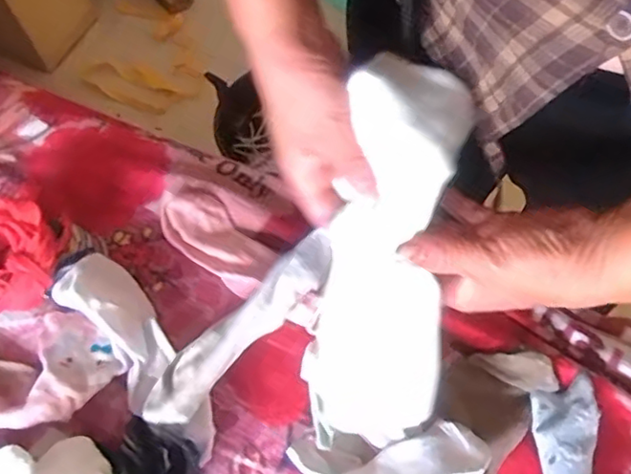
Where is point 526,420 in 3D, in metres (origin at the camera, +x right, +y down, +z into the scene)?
(0.182, 0.158, 0.529)

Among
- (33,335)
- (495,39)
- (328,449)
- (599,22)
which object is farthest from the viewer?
(33,335)

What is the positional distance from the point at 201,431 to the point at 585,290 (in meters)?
0.326

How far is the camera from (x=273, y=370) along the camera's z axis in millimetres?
570

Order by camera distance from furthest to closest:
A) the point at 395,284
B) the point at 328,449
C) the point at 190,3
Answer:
the point at 190,3
the point at 328,449
the point at 395,284

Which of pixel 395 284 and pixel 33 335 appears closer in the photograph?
pixel 395 284

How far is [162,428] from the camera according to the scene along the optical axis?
48.6 cm

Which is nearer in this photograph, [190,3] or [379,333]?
[379,333]

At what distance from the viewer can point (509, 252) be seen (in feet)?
1.034

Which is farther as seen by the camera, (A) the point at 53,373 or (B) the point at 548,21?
(A) the point at 53,373

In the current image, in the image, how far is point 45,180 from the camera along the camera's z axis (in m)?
0.657

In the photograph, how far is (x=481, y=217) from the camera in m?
0.392

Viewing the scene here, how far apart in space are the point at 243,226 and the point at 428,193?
333mm

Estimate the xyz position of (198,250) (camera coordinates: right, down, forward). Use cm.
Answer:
(-11.2, 1.3, 60.0)

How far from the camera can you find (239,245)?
0.607 metres

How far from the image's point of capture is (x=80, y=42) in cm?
139.1

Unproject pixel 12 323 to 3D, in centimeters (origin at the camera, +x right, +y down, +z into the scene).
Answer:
(-27.7, 7.9, 57.8)

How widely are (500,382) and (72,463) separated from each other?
0.361 meters

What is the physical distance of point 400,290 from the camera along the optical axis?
0.352 m

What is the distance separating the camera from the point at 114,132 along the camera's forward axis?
2.326 feet

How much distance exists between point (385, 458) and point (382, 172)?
0.782ft

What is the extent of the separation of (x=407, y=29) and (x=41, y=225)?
36.2 centimetres

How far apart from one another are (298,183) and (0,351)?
0.373 metres
